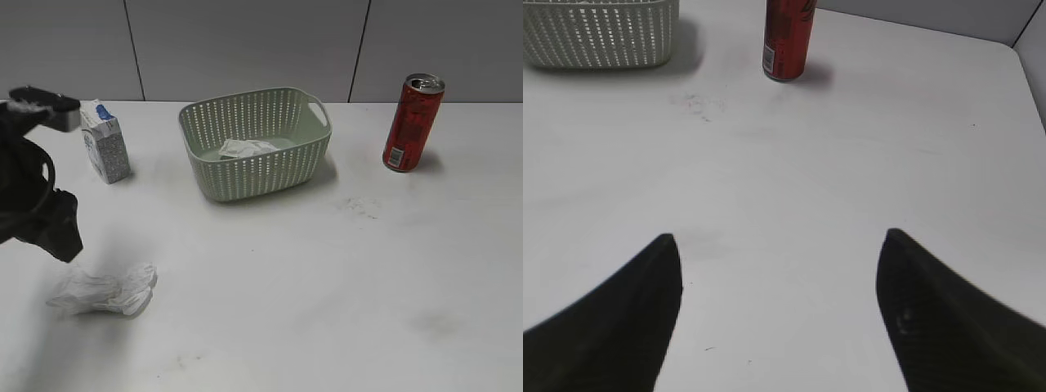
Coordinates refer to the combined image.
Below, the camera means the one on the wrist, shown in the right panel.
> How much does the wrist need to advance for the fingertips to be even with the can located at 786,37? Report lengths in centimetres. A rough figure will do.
38 cm
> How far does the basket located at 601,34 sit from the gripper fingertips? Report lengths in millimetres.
413 mm
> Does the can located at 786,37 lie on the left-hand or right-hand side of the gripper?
right
